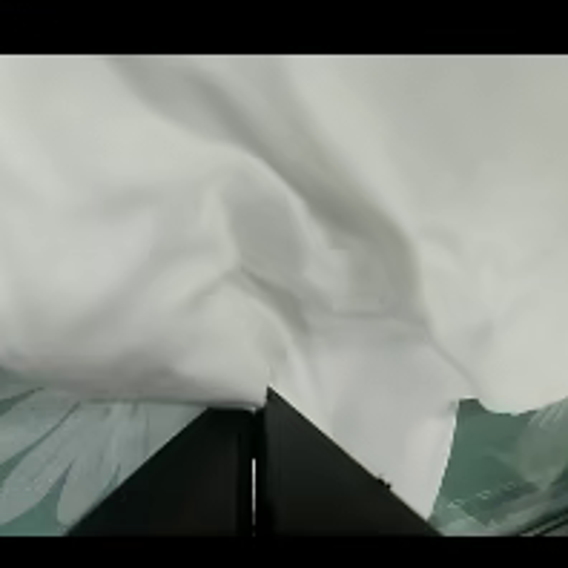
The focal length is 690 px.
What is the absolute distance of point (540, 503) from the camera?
53.3cm

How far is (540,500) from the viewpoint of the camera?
52.8 cm

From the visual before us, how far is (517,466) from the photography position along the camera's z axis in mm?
431

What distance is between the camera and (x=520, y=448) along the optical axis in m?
0.413

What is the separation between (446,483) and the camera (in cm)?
36.5

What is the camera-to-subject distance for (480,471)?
0.390 meters

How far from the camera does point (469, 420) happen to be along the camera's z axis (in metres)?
0.333

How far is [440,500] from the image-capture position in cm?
37.5
